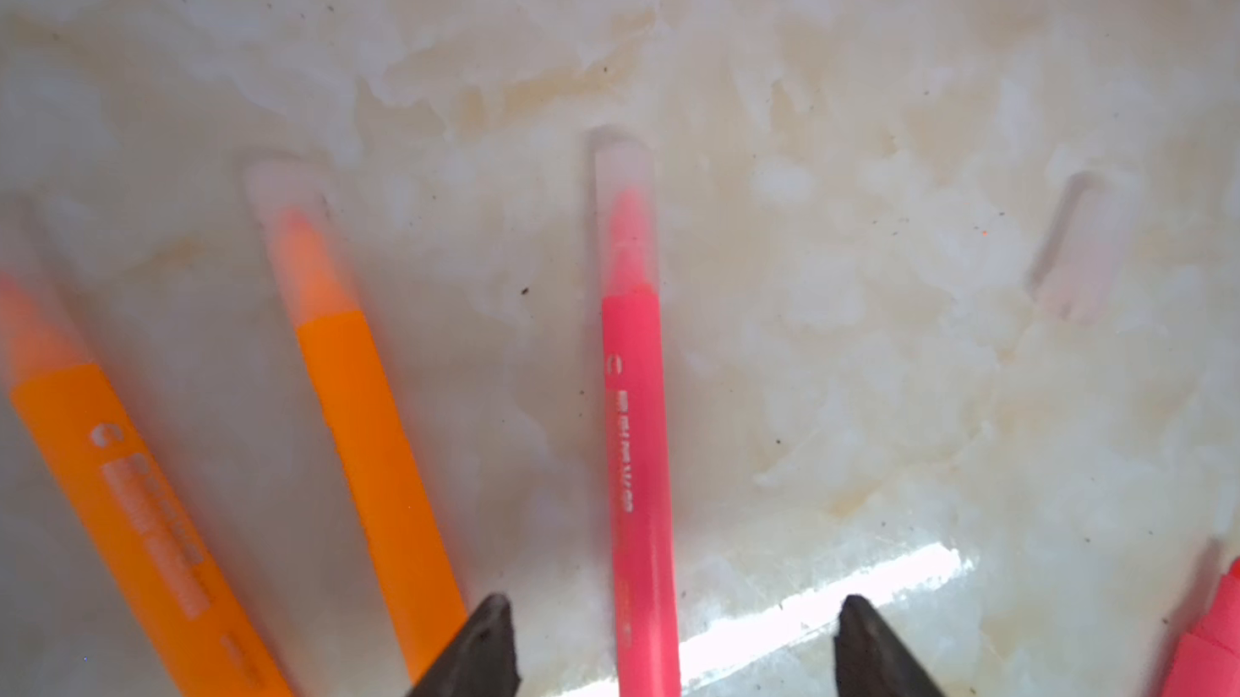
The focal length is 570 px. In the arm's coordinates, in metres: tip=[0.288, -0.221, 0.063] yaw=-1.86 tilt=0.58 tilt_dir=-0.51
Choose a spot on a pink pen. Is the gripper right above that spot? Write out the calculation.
Pink pen: at (640, 482)
Going straight down, the gripper lands at: (638, 545)
Error right in the image ≈ 0.000 m
Error up in the image ≈ 0.014 m
Image right, in the arm's axes = (cos(yaw), sin(yaw)) = (cos(-1.86), sin(-1.86)) = (-0.285, -0.958)
Image up, in the arm's axes = (-sin(yaw), cos(yaw)) = (0.958, -0.285)
Move = error right * image right + error up * image up = 0.000 * (-0.285, -0.958) + 0.014 * (0.958, -0.285) = (0.013, -0.004) m
New position = tip + move = (0.288, -0.221) + (0.013, -0.004) = (0.301, -0.225) m
Distance to move = sqrt(0.013^2 + (-0.004)^2) = 0.014 m
Lined up (within 0.02 m)? 0.014 < 0.02, so yes
